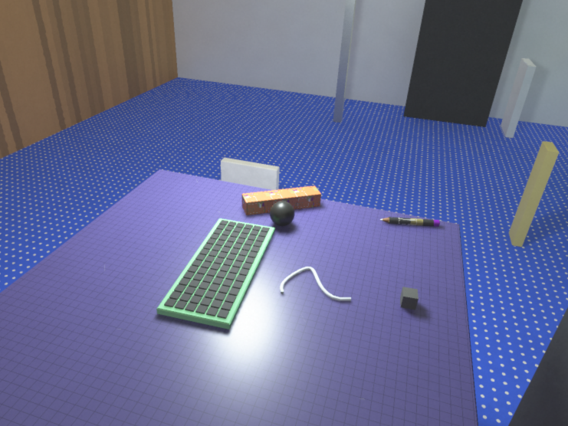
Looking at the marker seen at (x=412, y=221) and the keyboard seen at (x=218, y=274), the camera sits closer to the keyboard.
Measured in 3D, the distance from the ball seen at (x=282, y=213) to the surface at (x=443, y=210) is 1.829 metres.
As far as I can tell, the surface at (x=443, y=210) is 2.539 metres from the camera.
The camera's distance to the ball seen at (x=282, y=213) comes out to 0.961 metres.
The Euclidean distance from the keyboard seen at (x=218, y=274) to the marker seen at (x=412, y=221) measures 0.474 metres.
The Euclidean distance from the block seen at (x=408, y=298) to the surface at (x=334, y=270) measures 0.156 metres.
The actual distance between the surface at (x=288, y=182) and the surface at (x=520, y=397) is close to 1.680 metres.
